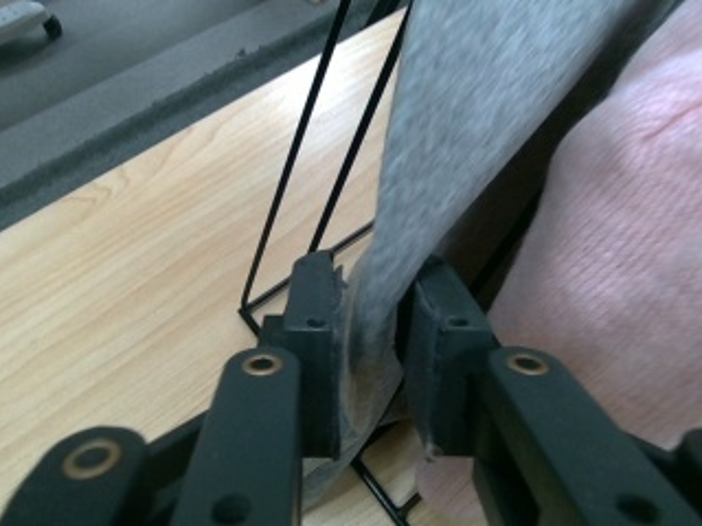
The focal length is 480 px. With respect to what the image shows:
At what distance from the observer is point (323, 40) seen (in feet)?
4.562

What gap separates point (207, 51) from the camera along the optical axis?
4.486 feet

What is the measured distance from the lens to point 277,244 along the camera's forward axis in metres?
0.281

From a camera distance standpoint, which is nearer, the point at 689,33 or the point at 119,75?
the point at 689,33

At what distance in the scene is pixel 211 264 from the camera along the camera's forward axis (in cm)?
27.3

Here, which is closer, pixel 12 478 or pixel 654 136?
pixel 654 136

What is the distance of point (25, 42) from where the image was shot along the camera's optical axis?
4.624 ft

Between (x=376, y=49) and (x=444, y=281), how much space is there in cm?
33.8

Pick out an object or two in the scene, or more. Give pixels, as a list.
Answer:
- grey hat (477, 99)

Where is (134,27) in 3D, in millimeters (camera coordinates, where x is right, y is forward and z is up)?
(-680, 1443, 741)

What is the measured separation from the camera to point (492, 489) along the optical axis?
0.225ft

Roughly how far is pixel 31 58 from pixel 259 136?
58.11 inches

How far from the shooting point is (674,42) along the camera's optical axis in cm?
8.6

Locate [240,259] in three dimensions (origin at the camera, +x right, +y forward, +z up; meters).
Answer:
(-0.065, 0.275, 0.002)

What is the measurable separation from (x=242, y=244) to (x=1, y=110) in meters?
1.381

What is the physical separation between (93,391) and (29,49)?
5.298ft

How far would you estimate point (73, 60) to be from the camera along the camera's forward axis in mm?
1356

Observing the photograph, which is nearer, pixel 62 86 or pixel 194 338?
pixel 194 338
